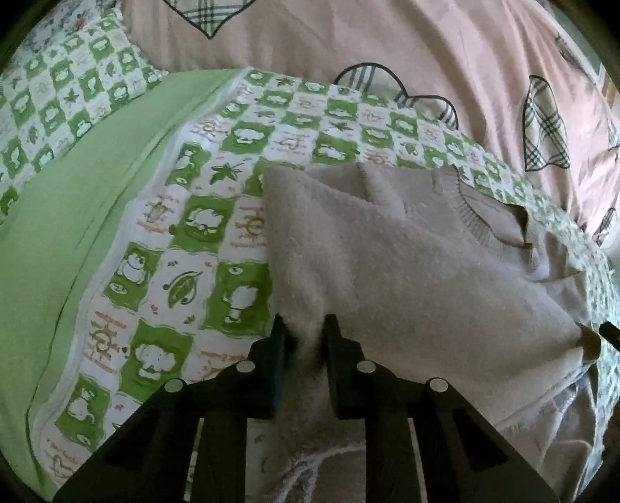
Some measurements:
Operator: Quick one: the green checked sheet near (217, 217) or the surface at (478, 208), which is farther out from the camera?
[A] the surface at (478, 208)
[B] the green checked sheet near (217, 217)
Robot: [A] the surface at (478, 208)
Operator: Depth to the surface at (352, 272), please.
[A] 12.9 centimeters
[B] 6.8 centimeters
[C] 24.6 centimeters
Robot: [A] 12.9 centimeters
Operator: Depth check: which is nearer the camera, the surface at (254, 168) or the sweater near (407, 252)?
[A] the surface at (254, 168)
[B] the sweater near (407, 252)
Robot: [B] the sweater near (407, 252)
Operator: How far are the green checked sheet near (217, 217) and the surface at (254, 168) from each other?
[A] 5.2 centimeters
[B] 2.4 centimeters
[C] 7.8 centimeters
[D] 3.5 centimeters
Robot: [A] 5.2 centimeters
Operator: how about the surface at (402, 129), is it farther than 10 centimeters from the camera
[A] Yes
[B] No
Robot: [A] Yes
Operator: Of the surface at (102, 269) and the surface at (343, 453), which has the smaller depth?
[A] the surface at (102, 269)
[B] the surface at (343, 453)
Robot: [B] the surface at (343, 453)
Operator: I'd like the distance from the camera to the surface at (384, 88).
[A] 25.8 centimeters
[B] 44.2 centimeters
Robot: [A] 25.8 centimeters
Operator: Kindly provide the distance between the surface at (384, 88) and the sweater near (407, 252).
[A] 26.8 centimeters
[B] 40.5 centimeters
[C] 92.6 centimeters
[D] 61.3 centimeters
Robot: [A] 26.8 centimeters
